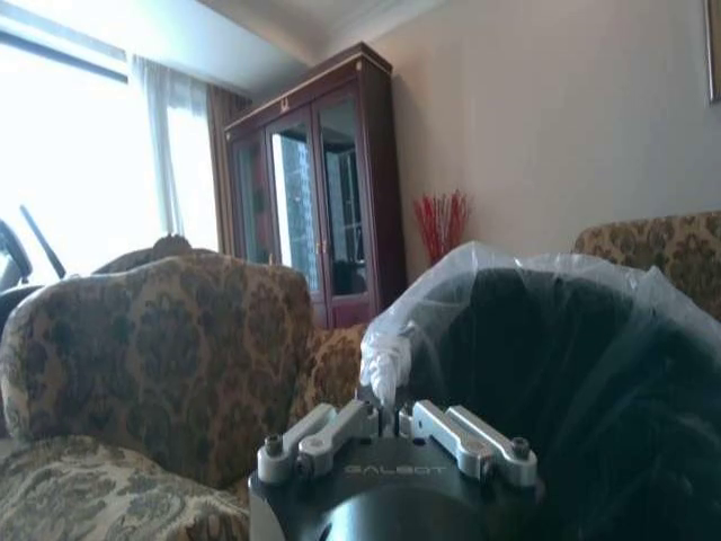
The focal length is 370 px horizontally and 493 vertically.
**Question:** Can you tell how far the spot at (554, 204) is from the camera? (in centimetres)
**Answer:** 219.3 centimetres.

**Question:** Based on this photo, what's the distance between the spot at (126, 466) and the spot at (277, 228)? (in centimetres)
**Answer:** 245.0 centimetres.

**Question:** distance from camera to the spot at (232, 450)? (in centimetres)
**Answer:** 110.3 centimetres.

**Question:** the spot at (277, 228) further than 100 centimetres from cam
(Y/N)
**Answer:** Y.

